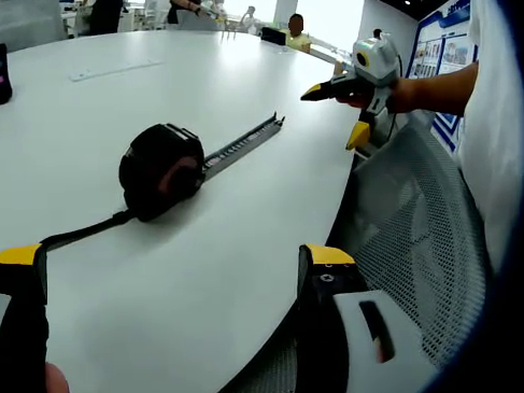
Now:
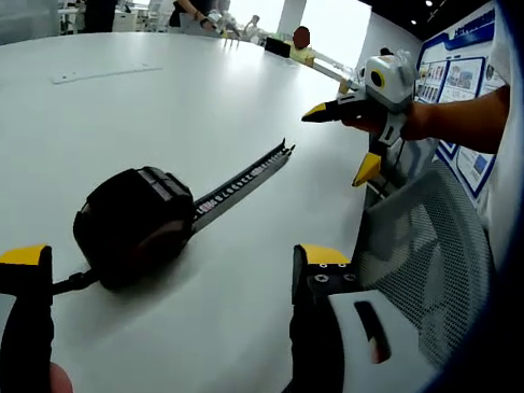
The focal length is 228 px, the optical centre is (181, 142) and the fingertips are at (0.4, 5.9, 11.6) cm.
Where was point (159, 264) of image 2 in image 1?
[179, 202]
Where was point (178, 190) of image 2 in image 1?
[191, 136]
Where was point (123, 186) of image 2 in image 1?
[152, 136]
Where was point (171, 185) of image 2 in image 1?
[186, 133]
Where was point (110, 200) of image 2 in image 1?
[145, 145]
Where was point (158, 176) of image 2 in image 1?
[177, 128]
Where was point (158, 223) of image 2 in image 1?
[180, 155]
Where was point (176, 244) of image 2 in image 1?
[193, 183]
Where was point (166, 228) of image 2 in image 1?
[185, 162]
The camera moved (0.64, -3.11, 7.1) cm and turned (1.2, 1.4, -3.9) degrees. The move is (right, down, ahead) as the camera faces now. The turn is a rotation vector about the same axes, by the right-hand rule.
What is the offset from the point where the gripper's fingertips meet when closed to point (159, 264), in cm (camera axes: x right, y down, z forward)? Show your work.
Match in image 1: (179, 202)
Lens distortion: too large to triangulate
Estimated depth ≈ 16.8 cm
Right of the camera ≈ -1.8 cm
Down from the camera ≈ 10.1 cm
Offset = (right, down, depth) - fingertips = (-1.8, 10.1, 16.8) - (0.4, 5.9, 11.6) = (-2.2, 4.2, 5.2) cm
Between the fingers? no
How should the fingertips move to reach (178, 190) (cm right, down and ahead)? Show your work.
Match in image 1: (191, 136)
Lens distortion: small
With the camera's turn undone = (191, 136) rotated by (-1.2, -1.4, 3.9) degrees = (186, 141)
Disparity in y = 141 - 190 = -49 px
Pixels from centre = 141 - 142 = -1 px
Depth = (focal length × move down - pixels from centre × move ahead) / disparity = (228 × (-3.11) - (-1) × 7.1) / (-49) = (-709.08 - (-7.1)) / (-49) = -701.98 / (-49) = 14.3 cm
Right of the camera = (x - centre x) × depth / focal length = (178 - 181) × 14.3 / 228 = -0.2 cm
Down from the camera = (y - centre y) × depth / focal length = (190 - 142) × 14.3 / 228 = 3.0 cm
Offset = (right, down, depth) - fingertips = (-0.2, 3.0, 14.3) - (0.4, 5.9, 11.6) = (-0.6, -2.9, 2.7) cm
Between the fingers? no
